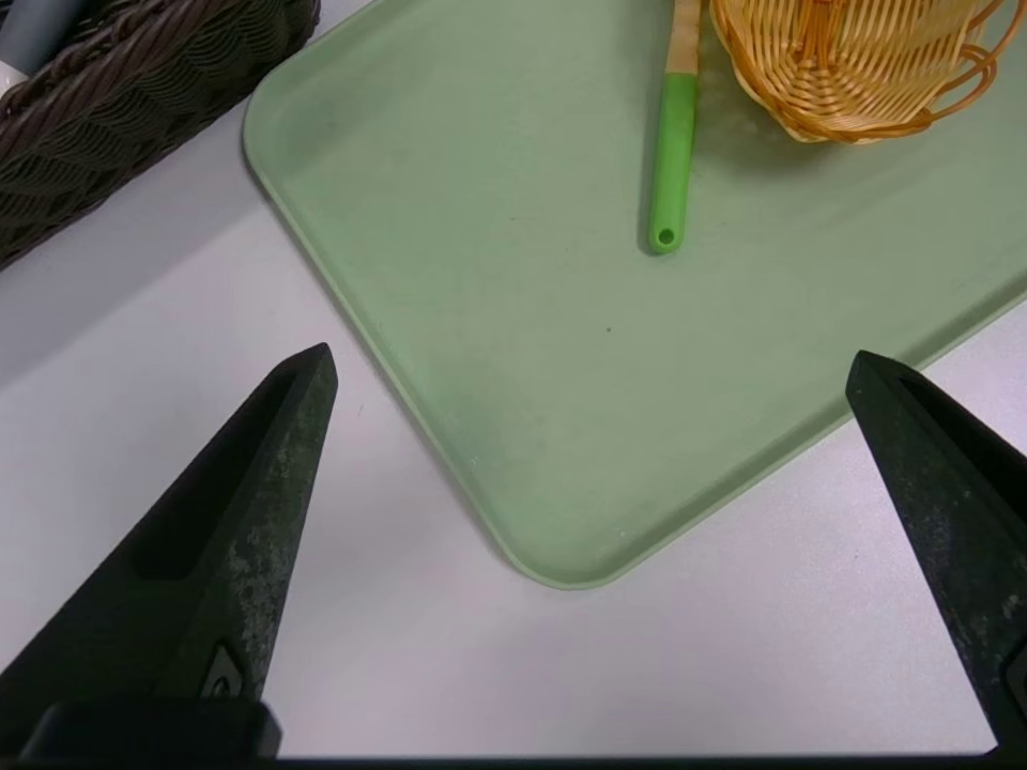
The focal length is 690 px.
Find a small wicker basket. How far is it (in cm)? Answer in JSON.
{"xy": [848, 65], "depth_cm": 28.4}
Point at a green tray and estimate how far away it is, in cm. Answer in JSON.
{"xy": [619, 375], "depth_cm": 29.7}
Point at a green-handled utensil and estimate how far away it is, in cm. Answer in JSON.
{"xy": [681, 60], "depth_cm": 29.2}
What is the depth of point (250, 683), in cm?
8.4
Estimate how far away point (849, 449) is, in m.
0.29
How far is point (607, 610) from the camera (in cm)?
29.1
